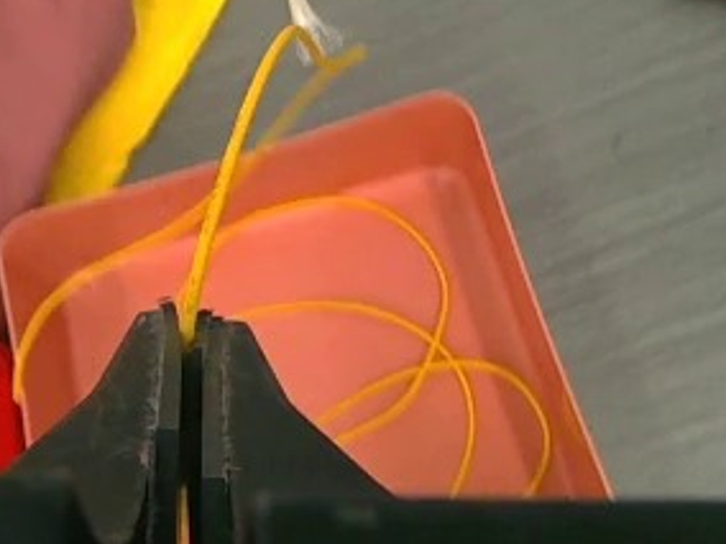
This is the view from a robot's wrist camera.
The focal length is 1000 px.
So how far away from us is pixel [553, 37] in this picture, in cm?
42.9 cm.
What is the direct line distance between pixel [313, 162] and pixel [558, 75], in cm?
11.4 cm.
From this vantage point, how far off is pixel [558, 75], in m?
0.423 m.
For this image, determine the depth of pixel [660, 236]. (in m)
0.399 m.
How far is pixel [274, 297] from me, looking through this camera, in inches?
15.9 in.
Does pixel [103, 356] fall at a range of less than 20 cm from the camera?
No.
